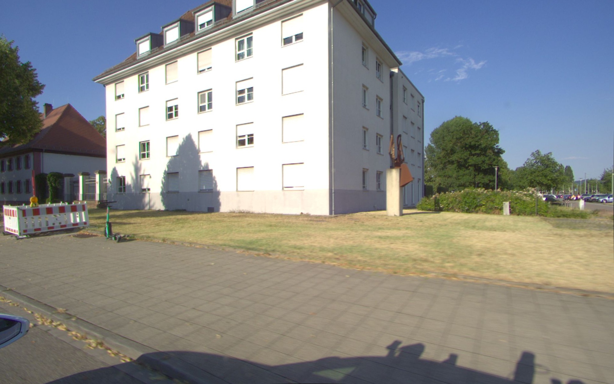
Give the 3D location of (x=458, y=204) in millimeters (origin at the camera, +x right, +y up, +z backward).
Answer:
(10564, -440, -22026)

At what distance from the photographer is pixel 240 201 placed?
2044 cm

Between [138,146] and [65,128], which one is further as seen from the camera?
[65,128]

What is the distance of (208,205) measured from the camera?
22031mm

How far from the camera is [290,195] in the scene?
1826 cm

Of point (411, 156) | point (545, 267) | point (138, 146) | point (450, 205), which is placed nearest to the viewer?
point (545, 267)

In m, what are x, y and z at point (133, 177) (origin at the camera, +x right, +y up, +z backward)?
(-14.99, 1.70, -27.12)

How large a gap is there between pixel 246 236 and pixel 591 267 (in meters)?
8.30

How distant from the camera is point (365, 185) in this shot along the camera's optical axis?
71.8 ft

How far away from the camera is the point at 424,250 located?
7.37 meters

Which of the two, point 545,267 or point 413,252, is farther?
point 413,252

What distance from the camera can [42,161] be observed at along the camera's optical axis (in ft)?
128

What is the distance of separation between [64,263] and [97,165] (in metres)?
44.7

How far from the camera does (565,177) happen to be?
3125 centimetres

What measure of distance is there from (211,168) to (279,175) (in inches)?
234

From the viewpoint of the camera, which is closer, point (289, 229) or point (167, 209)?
point (289, 229)

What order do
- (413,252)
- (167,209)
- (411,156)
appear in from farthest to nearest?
(411,156) → (167,209) → (413,252)

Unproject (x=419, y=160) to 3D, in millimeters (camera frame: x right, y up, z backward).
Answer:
(12610, 4025, -35218)

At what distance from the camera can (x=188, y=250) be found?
27.6 ft

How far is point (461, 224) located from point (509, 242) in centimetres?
490

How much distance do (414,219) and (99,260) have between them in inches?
506

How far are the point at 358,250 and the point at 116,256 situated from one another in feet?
19.5

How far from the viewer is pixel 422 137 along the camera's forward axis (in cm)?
3557
